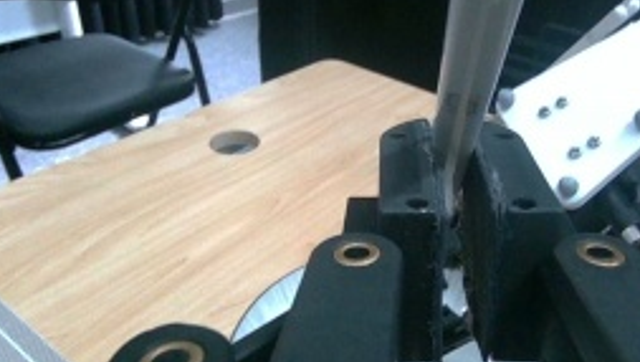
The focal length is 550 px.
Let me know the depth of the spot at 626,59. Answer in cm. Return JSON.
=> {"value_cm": 18.0}
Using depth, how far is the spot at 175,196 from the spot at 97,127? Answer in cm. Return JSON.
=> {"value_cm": 62.9}
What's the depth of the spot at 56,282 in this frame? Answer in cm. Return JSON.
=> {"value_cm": 41.4}
